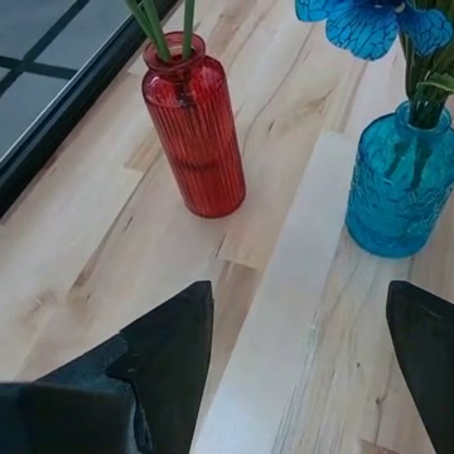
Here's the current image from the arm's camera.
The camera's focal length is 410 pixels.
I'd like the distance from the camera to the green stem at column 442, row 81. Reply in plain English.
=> Maybe 172 mm.
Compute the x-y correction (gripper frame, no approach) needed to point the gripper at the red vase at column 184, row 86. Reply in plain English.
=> Aligning the claw with the red vase at column 184, row 86 in the gripper's frame takes 56 mm to the left and 54 mm up.
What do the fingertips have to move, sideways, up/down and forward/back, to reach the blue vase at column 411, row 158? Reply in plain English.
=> 72 mm to the right, 16 mm up and 131 mm forward to get there.
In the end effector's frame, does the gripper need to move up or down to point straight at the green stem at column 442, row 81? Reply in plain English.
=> In the gripper's frame, pointing straight at the green stem at column 442, row 81 requires the gripper to move up.
